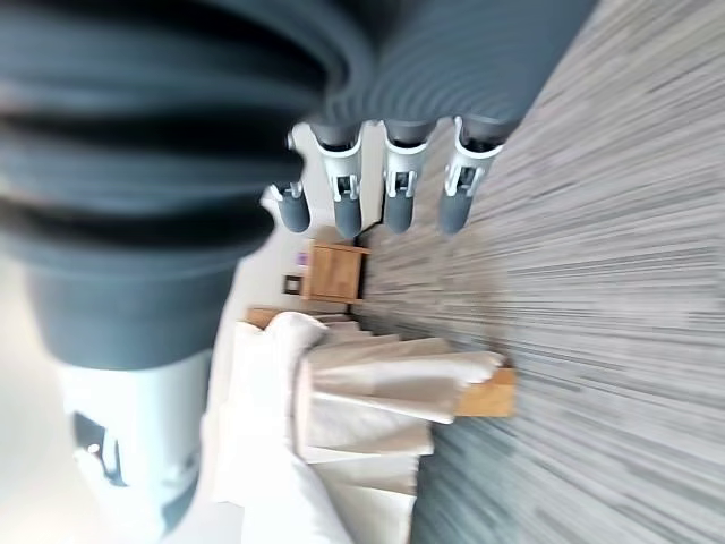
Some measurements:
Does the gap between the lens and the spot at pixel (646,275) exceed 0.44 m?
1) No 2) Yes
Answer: 2) Yes
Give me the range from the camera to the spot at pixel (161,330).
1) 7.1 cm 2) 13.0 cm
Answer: 1) 7.1 cm
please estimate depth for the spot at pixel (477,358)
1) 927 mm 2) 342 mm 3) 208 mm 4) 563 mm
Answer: 1) 927 mm
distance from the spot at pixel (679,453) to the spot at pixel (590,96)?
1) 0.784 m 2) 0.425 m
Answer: 1) 0.784 m
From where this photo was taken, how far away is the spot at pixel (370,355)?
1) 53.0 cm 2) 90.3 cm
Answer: 2) 90.3 cm
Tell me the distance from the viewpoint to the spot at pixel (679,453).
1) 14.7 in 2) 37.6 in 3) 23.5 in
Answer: 3) 23.5 in
